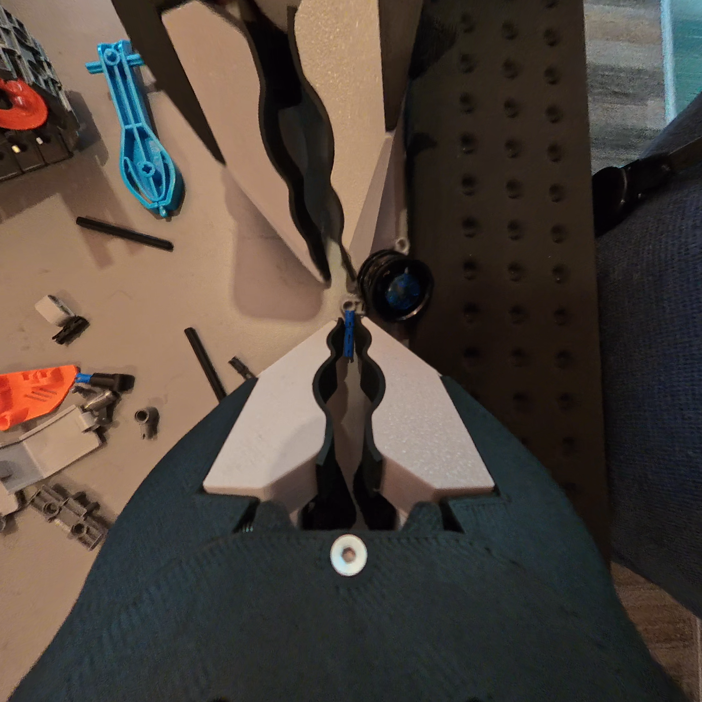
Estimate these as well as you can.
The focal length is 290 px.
- Determine whether the blue pin at (348, 340) is positioned at a distance of less than 70 millimetres from the camera. (yes/no)
- no
- Determine whether the bench at (152, 304) is positioned at a distance of less than 100 millimetres from the camera. (yes/no)
- no
- Determine whether the grey connector at (351, 305) is positioned at a distance of less than 60 millimetres from the camera. (yes/no)
- no
- Determine whether pixel (11, 580) is positioned at a distance of less than 300 millimetres from the camera. (yes/no)
- yes
- Determine whether the black wheel at (395, 289) is positioned at a distance of less than 200 millimetres from the camera. (yes/no)
- yes
- Determine whether pixel (656, 275) is positioned at a distance of less than 300 millimetres from the camera. (yes/no)
- yes
